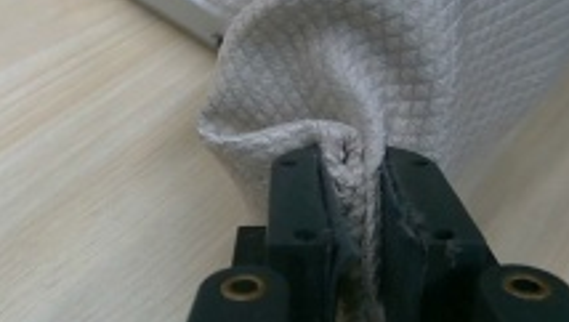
Okay, the point at [89, 17] versus the bunched beige cloth at [405, 9]: which one's closer to the camera?

bunched beige cloth at [405, 9]

Ranking the point at [458, 320] and the point at [479, 67] by distance from the camera, which comes out farther?

point at [479, 67]

The point at [506, 19] — depth (centimetres)? Digits only.

10.1

